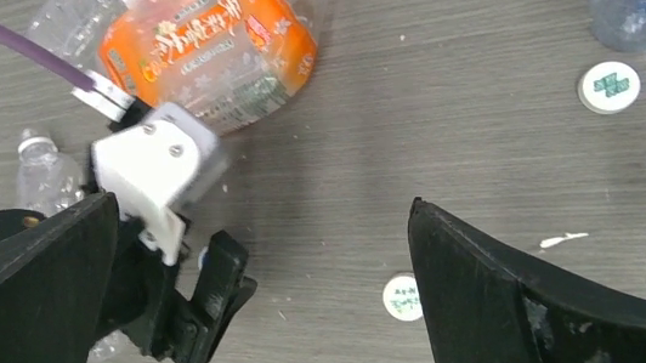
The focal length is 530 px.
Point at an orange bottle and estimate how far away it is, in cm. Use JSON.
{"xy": [208, 47], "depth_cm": 36.7}
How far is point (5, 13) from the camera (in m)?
0.522
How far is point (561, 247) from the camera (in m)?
0.320
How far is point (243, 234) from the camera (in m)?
0.405
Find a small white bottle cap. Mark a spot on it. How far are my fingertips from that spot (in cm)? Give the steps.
Where the fingertips would meet: at (259, 211), depth ≈ 14.9 cm
Small white bottle cap: at (608, 84), depth ≈ 30.3 cm
Forward = object depth − fingertip depth = 30.3 − 14.9 = 15.4 cm
Right of the fingertips ≈ 20.0 cm
Down from the fingertips ≈ -5.6 cm
Distance = √(forward² + right² + down²) = √(15.4² + 20.0² + (-5.6)²) = 25.9 cm
